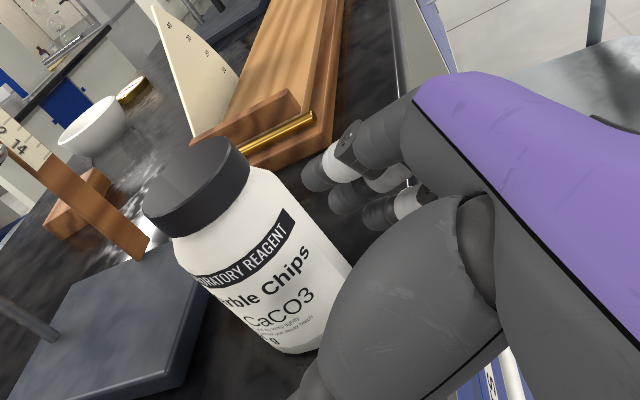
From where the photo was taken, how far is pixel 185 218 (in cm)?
23.6

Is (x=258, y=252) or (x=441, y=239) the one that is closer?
(x=441, y=239)

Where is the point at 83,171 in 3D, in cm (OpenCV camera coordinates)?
(-43.0, -5.2, 89.2)

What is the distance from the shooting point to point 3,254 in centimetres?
80.3

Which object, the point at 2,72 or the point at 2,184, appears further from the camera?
the point at 2,72

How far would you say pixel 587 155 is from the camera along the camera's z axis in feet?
0.229

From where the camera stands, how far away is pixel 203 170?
24.5 centimetres

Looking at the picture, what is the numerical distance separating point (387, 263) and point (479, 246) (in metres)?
0.016

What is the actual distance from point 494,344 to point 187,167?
0.681ft

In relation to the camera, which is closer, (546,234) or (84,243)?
(546,234)

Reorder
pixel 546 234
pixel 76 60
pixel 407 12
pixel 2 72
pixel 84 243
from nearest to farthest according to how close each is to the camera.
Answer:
pixel 546 234
pixel 84 243
pixel 407 12
pixel 2 72
pixel 76 60

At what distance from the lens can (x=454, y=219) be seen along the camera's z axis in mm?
83

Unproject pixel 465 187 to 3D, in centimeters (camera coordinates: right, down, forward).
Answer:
(2.7, -0.2, 9.2)

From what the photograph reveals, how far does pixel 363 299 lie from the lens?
8.9 cm

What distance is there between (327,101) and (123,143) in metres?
0.523

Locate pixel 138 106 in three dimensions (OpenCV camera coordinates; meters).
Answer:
(-0.375, -0.193, 1.014)

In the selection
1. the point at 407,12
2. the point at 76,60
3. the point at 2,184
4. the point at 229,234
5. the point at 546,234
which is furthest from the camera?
the point at 76,60

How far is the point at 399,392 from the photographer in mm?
88

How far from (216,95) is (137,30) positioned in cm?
358.0

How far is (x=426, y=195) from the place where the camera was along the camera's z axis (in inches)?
7.10

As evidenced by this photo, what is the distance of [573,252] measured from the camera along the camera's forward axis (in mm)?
62

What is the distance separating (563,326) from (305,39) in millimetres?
587

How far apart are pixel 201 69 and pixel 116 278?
0.263 metres
